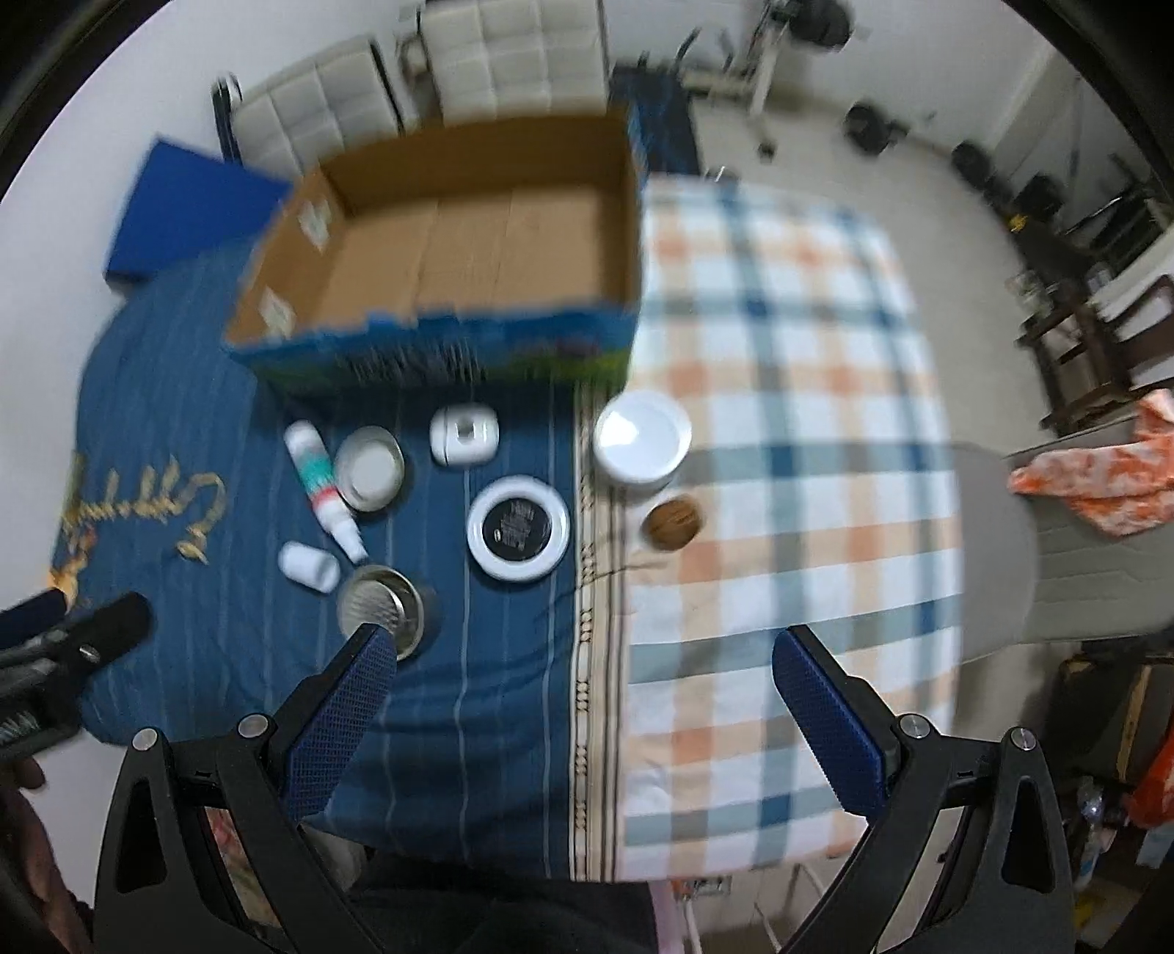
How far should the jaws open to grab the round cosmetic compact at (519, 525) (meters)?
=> ~0.078 m.
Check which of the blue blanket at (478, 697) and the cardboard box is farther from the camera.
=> The cardboard box.
